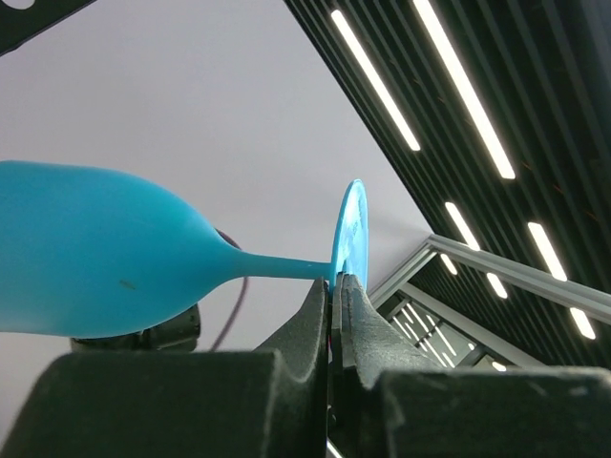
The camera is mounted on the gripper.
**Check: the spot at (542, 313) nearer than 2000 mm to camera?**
no

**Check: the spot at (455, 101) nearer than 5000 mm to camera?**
yes

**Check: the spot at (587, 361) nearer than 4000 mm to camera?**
yes

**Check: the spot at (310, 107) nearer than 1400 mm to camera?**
yes

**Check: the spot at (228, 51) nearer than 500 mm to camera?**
no

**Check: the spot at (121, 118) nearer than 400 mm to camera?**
no

